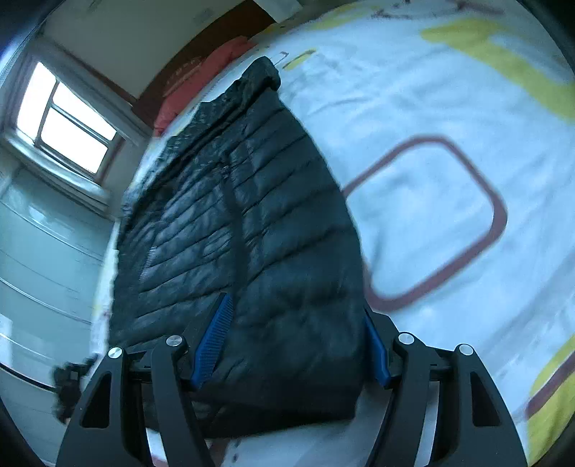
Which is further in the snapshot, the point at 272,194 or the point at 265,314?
the point at 272,194

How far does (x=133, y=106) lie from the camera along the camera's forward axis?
1296 millimetres

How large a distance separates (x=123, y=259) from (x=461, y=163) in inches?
22.15

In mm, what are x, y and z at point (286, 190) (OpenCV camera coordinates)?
(-3, -43, 180)

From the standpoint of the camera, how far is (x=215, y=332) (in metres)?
0.087

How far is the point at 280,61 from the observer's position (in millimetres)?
397

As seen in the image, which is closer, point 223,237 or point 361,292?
point 361,292

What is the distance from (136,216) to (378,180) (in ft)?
1.598

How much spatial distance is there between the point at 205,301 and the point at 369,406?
5.51 inches

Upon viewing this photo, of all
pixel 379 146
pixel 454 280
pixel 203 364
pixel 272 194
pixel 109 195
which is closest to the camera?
pixel 203 364

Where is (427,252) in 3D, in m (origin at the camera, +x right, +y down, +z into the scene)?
(0.078, 0.006, 0.109)

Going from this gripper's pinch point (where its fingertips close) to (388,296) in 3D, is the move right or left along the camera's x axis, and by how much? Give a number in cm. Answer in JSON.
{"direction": "right", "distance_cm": 5.4}

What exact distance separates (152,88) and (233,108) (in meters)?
1.738

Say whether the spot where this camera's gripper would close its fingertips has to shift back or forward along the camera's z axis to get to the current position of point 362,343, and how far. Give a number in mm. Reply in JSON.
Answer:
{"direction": "back", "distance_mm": 37}

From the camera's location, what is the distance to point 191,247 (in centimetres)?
22.6

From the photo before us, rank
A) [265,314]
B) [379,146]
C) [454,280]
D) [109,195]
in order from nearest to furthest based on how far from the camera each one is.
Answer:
[454,280]
[265,314]
[379,146]
[109,195]

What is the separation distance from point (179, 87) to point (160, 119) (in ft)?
0.843

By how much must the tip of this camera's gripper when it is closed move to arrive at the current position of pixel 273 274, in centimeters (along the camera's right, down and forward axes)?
(-1.2, -1.6, 1.4)

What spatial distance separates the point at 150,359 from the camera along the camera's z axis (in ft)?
0.209

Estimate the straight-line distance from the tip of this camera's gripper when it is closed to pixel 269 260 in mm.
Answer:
38

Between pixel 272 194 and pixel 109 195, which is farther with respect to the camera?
pixel 109 195

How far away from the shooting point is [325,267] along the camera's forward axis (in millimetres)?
124

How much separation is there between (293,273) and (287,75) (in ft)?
1.237

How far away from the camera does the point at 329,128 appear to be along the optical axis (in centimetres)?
19.6

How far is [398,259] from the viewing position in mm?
118

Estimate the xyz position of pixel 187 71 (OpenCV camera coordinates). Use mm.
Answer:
(-666, -1117, 1024)

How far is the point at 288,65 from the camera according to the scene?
0.349 m
